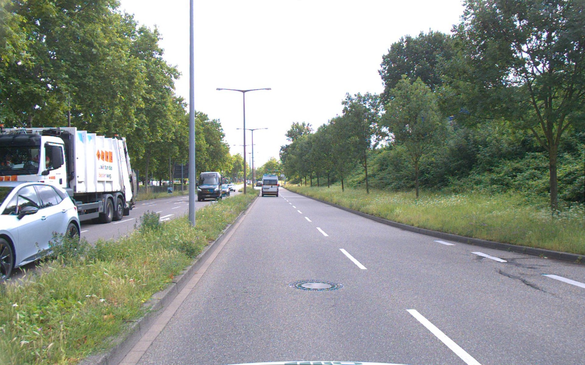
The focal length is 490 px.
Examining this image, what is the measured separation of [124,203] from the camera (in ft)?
73.4

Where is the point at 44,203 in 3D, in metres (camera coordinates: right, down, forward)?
(-4.67, 0.43, 9.08)

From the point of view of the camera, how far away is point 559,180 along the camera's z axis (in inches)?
813

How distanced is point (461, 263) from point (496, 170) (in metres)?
19.1

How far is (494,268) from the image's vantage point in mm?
9534

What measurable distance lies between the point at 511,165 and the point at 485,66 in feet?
37.7

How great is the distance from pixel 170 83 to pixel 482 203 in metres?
32.0

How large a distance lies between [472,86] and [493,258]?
6.92 m

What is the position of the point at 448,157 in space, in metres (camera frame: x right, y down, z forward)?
(10.69, -1.46, 34.69)

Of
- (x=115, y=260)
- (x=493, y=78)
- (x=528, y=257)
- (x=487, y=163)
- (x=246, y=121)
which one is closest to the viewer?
(x=115, y=260)

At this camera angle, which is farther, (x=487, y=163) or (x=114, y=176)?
(x=487, y=163)

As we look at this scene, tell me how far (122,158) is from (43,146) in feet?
18.6

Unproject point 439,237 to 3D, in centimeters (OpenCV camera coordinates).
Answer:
(435, 170, 1508)

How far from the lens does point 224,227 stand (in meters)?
14.8

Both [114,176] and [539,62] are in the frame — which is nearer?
[539,62]

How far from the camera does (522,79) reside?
1784 cm

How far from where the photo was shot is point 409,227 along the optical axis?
17.9 m

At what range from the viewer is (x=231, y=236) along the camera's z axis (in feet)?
48.0

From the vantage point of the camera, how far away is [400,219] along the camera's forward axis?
1944 centimetres

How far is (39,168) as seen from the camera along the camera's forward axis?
16337 millimetres

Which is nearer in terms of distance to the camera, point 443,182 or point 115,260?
point 115,260

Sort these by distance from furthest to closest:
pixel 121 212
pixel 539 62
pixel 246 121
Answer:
pixel 246 121, pixel 121 212, pixel 539 62

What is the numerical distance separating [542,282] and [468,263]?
81.8 inches
